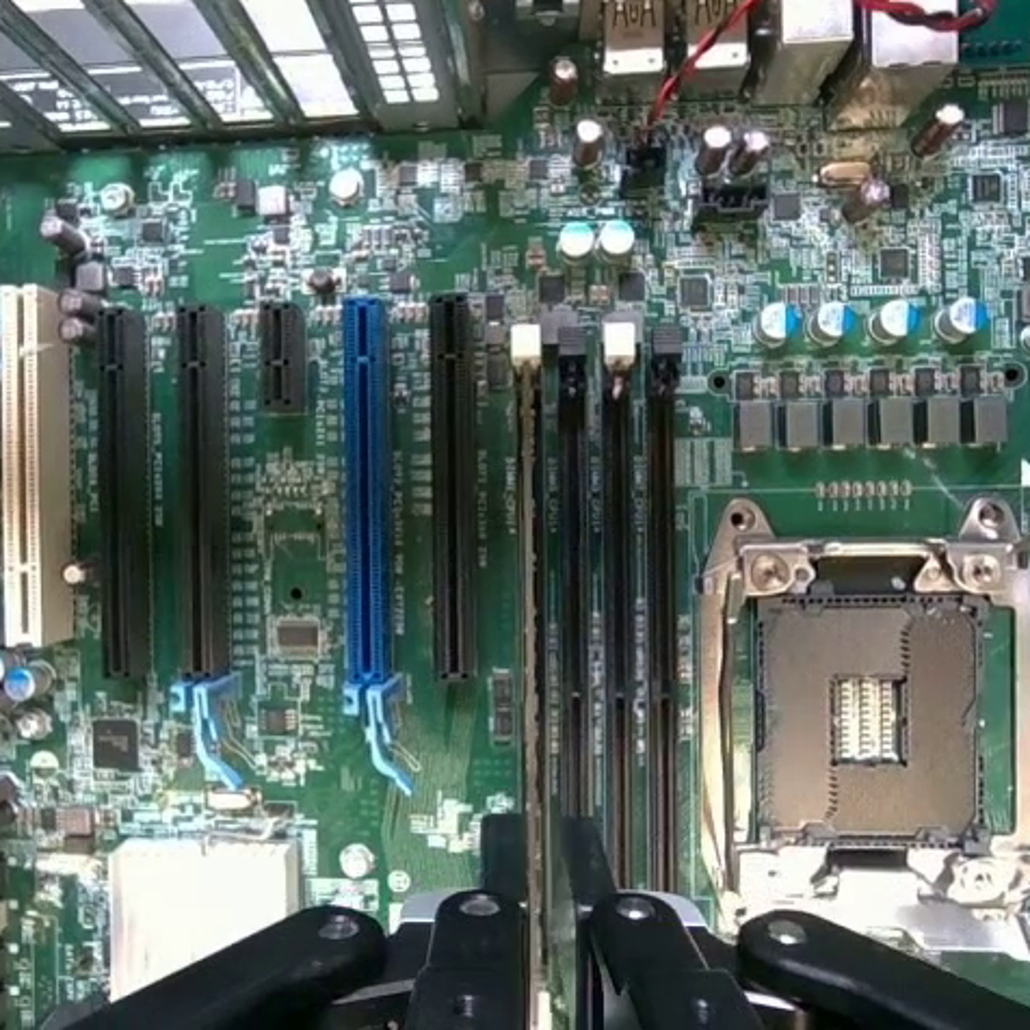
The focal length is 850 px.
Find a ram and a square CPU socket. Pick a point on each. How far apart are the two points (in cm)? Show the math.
Ram: pixel (535, 641), depth ≈ 20.3 cm
Square CPU socket: pixel (868, 715), depth ≈ 19.8 cm
Gap in the image plane ≈ 7.9 cm
Depth gap = 20.3 - 19.8 = 0.5 cm
Distance = sqrt(gap in the image plane^2 + depth gap^2) = sqrt(7.9^2 + 0.5^2) = 7.9 cm
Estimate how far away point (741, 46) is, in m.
0.184
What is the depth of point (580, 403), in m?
0.199
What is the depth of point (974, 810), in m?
0.196
